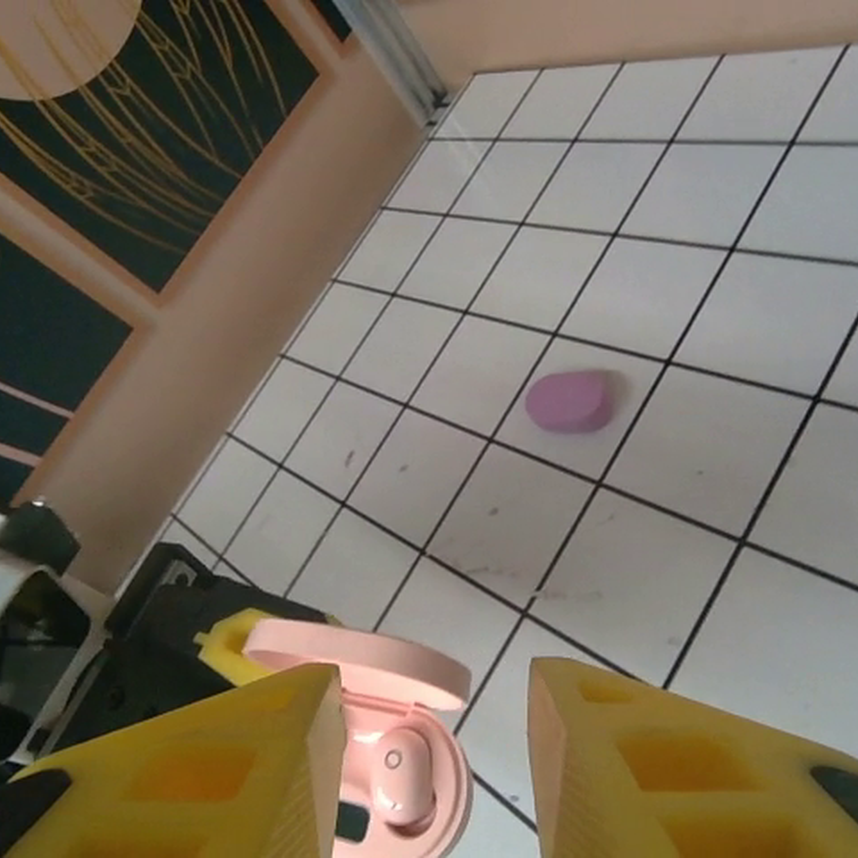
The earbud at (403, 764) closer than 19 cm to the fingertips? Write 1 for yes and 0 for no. 1
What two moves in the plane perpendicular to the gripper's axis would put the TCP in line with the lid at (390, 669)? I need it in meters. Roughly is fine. 0.01 m left; 0.04 m down
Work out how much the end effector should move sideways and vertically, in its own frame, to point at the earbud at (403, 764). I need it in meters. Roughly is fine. 0.01 m left; 0.07 m down
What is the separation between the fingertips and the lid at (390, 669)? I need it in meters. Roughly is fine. roughly 0.07 m
